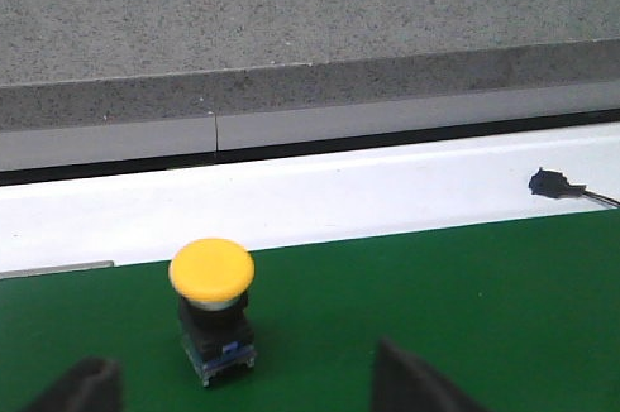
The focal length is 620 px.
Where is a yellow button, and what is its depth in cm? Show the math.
Pixel: (211, 269)
Edges: (170, 270), (253, 270)
Span in pixels = 253 − 170 = 83 px
Physical span ≈ 3.7 cm
Depth = focal length × physical span / span in pixels = 620 × 3.7 / 83 = 27.6 cm
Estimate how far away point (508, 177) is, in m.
0.539
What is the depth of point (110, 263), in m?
0.382
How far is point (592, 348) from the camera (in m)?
0.341
